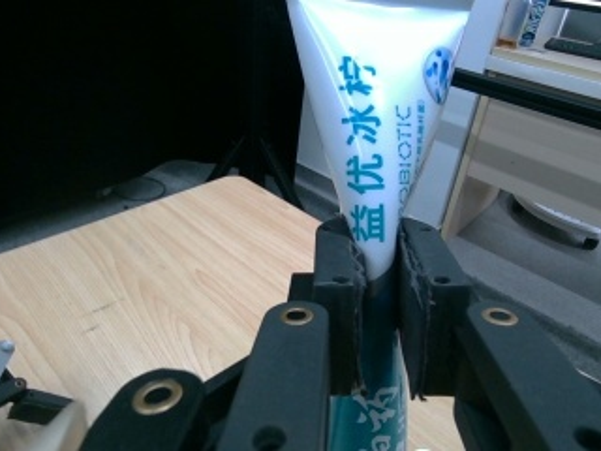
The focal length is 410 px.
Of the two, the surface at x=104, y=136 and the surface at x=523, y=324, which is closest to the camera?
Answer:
The surface at x=523, y=324
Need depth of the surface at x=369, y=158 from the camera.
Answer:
87 millimeters
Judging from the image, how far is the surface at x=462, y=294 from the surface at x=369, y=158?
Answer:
34 millimeters
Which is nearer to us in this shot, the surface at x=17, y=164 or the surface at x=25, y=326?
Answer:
The surface at x=25, y=326
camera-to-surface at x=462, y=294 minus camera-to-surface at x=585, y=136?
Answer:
-1031 millimeters
